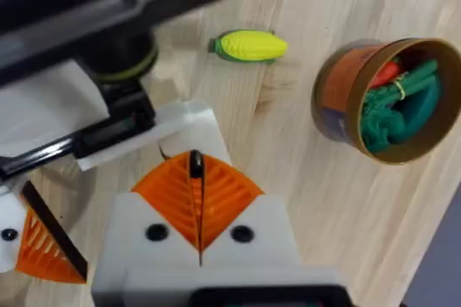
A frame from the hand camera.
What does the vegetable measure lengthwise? 89 mm.
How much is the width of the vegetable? 35 mm.
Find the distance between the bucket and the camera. 365 mm.
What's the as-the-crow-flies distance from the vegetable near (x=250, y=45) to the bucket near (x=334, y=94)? 116 mm.
